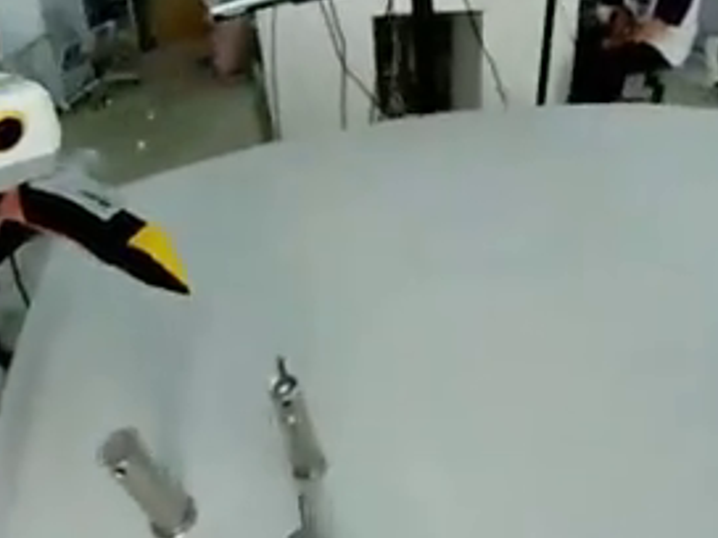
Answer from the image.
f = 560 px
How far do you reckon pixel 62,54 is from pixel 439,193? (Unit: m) 4.573 m
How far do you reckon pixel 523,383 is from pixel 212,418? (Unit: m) 0.177 m
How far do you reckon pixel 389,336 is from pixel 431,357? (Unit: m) 0.032 m
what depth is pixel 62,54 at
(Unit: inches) 152.2 in
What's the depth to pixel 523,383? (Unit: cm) 29.5 cm
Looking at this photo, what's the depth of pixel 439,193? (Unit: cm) 47.8 cm
